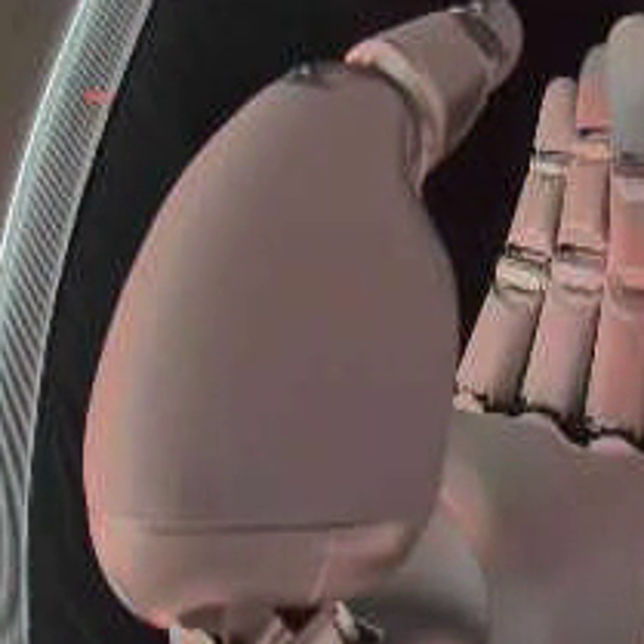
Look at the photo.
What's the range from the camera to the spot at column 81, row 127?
Around 131 centimeters
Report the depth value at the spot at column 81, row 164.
Around 134 centimeters
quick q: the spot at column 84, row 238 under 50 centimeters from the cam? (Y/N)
N
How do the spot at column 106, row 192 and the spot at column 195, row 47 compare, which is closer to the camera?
The spot at column 195, row 47
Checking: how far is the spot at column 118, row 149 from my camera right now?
Around 126 centimeters
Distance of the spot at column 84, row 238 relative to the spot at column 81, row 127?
Around 30 centimeters
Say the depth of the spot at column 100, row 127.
Around 133 centimeters
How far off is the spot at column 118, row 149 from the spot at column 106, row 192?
Around 12 centimeters
